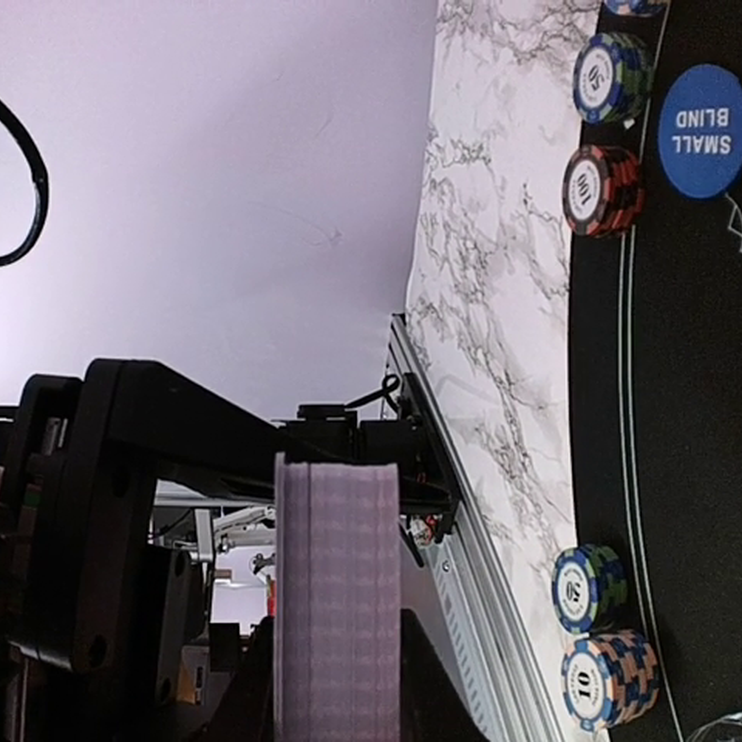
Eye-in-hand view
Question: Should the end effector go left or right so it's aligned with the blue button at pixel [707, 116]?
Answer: right

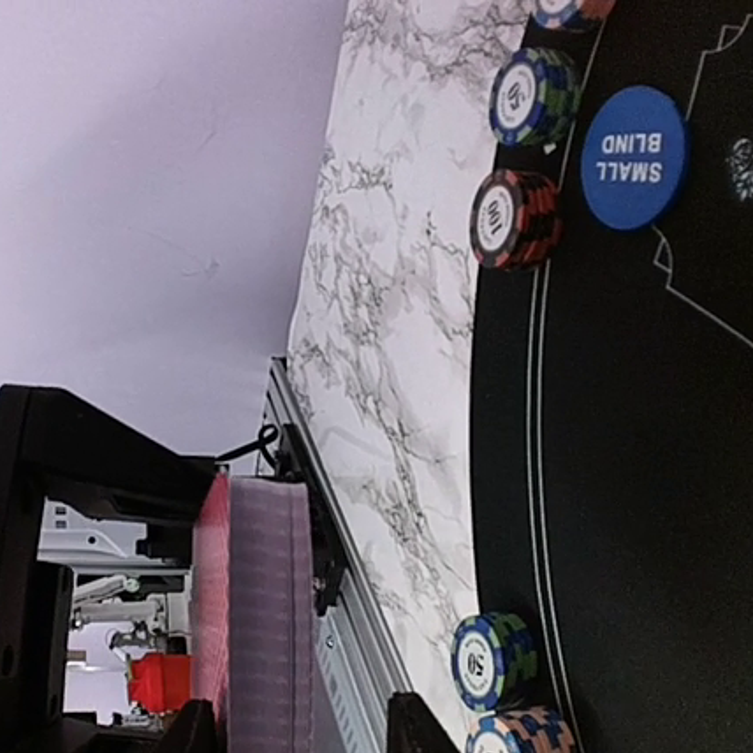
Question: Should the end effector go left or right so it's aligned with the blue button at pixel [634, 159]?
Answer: right

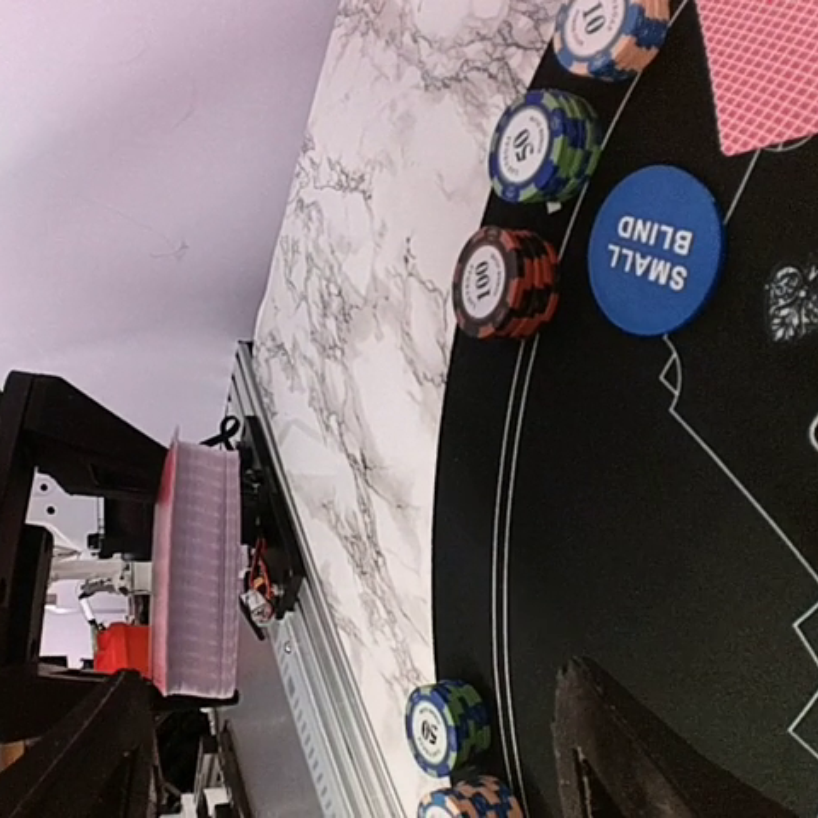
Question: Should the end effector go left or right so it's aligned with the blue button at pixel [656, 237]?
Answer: right

